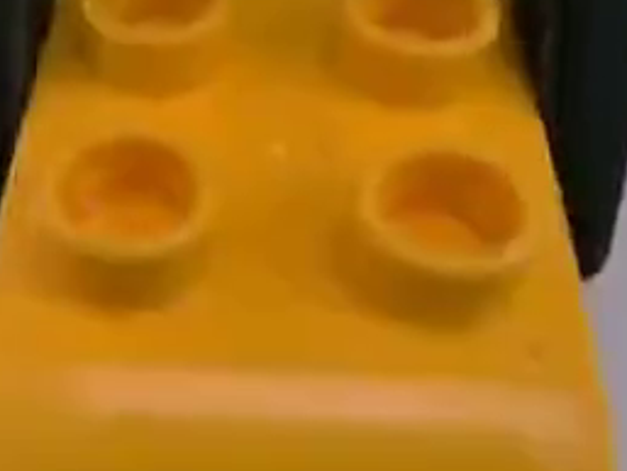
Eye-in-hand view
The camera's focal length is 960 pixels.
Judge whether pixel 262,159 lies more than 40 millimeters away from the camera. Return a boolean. True
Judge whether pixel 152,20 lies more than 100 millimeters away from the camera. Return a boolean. False
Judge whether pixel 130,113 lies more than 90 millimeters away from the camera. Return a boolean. False
